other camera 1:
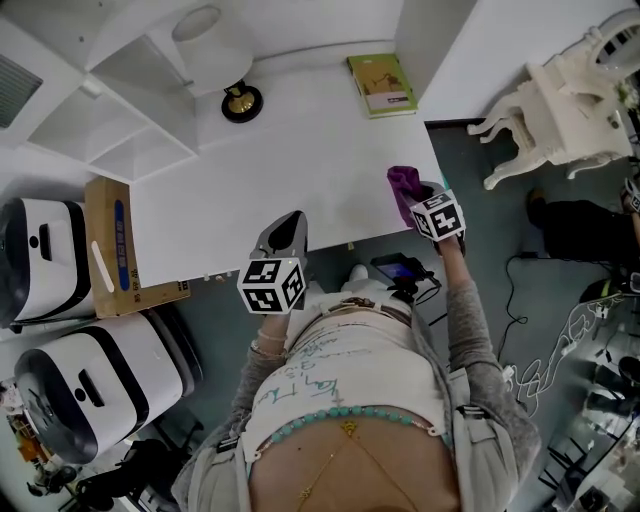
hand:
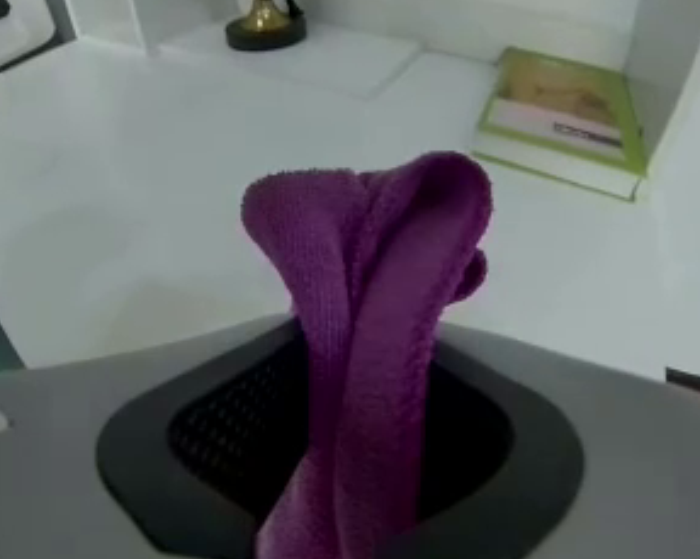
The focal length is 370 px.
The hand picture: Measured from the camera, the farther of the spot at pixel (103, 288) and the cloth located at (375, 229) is the spot at pixel (103, 288).
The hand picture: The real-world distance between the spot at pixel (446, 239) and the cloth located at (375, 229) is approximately 1.9 cm.
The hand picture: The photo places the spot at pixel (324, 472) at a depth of 10.1 cm.
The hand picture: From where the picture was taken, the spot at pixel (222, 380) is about 7.9 cm away.
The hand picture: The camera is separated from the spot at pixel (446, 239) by 9.6 cm.
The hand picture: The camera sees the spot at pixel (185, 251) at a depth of 27.2 cm.
